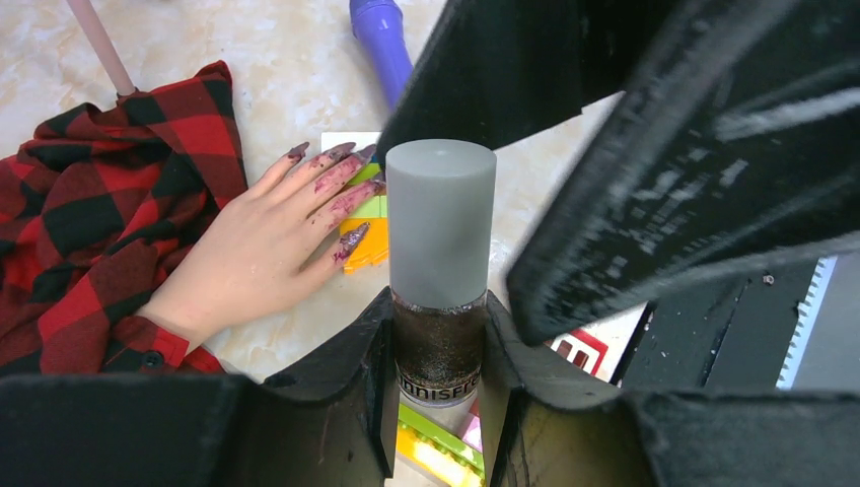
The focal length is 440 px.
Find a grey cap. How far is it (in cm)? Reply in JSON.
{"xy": [440, 171], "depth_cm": 8.2}
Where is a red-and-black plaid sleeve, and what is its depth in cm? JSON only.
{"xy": [121, 182], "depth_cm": 30.9}
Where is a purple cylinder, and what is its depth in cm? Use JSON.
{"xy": [392, 66], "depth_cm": 38.8}
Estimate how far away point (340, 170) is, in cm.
33.1
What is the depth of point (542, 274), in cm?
6.4
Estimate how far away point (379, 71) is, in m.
0.39
